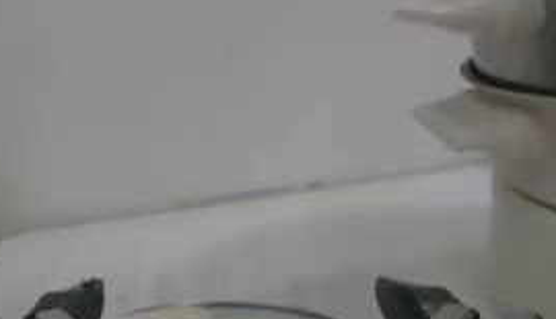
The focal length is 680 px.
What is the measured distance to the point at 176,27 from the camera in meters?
0.65

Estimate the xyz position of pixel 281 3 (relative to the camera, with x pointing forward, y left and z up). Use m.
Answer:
(0.659, -0.001, 0.153)

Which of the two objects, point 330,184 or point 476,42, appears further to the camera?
point 330,184

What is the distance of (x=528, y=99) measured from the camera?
1.059 feet

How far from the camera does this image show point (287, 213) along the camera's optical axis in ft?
2.12

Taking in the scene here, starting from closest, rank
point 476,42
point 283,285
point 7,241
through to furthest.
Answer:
1. point 476,42
2. point 283,285
3. point 7,241

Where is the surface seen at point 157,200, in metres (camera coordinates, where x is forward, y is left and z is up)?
(0.693, 0.126, -0.042)

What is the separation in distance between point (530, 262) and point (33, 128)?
0.49 m

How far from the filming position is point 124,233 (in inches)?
24.84

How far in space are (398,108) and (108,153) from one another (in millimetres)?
298

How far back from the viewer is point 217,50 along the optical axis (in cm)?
66.4

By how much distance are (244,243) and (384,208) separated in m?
0.13

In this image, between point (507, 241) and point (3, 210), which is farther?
point (3, 210)

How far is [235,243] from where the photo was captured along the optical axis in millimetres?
584

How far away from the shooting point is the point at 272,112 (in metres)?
0.69

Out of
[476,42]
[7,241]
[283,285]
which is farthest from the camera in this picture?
[7,241]

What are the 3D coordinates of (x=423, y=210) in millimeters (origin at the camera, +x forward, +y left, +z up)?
(616, -126, -45)

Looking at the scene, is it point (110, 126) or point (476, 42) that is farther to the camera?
point (110, 126)

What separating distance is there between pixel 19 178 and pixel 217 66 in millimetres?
233

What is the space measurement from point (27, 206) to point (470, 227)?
42.8 centimetres

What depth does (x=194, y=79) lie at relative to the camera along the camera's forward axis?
66.8cm

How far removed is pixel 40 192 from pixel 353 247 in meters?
0.33

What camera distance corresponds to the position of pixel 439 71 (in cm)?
69.4
